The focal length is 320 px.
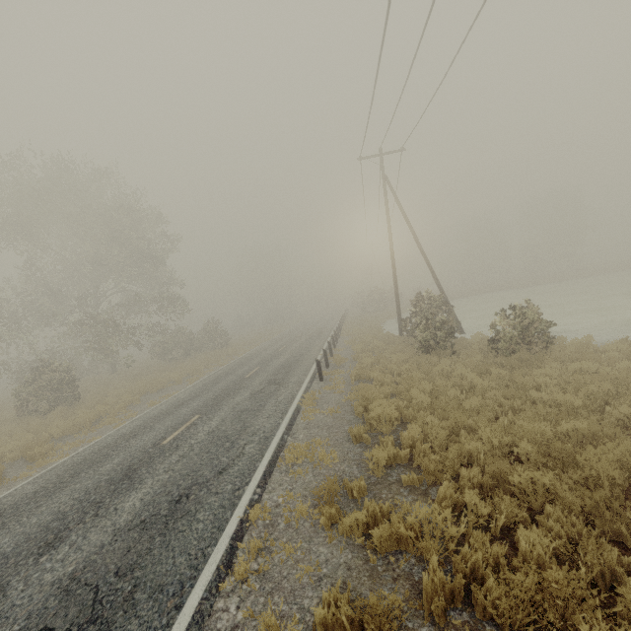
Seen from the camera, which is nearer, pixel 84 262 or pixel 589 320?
pixel 589 320

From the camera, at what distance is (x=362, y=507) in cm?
555

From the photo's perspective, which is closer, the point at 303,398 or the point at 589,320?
the point at 303,398

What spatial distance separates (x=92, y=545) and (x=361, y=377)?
9.91 m

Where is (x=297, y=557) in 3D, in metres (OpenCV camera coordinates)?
(-0.27, 3.63, 4.73)

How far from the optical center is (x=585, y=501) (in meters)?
4.49

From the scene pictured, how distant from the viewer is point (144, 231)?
96.7 feet

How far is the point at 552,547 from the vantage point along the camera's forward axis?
4.21 metres

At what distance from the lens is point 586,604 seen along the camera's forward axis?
308cm

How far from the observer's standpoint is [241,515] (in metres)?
5.72

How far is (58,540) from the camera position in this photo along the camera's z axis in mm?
5746

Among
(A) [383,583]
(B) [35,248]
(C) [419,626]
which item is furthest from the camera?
(B) [35,248]

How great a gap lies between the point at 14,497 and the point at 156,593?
6.64 metres

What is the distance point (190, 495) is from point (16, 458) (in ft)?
32.1

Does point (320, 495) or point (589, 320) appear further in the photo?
point (589, 320)

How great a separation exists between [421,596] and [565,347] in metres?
11.3

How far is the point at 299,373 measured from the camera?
52.0ft

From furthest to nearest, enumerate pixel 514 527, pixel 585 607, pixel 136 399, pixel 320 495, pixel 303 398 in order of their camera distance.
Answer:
pixel 136 399, pixel 303 398, pixel 320 495, pixel 514 527, pixel 585 607

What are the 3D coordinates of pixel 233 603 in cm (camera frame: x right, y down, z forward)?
(-108, 379, 414)

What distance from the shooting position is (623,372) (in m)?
7.93

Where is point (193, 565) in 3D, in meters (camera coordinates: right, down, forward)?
(-1.82, 3.74, 4.71)
